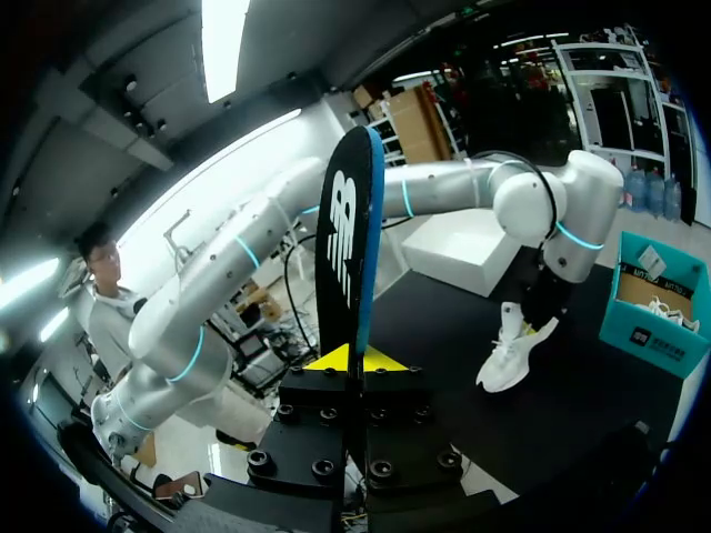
Let me know the depth of the spot at pixel (307, 119).
1) 4.34 m 2) 7.57 m
Answer: 1
How far from the spot at pixel (510, 315) is the spot at pixel (500, 433)?
1) 0.13 m 2) 0.27 m 3) 0.09 m 4) 0.18 m
Answer: 2
More than 5.8 m between the camera and the spot at pixel (279, 149)?
1) Yes 2) No
Answer: 2
What's the difference between how far the spot at pixel (260, 389) is and how far the spot at pixel (500, 433) is from the camera?
1) 0.80 m 2) 1.43 m
Answer: 2
Find the depth of the spot at pixel (510, 315).
1) 0.40 m 2) 0.20 m
Answer: 1
which one is more distant the spot at pixel (184, 180) or the spot at pixel (443, 283)
1) the spot at pixel (184, 180) 2) the spot at pixel (443, 283)
Answer: 1
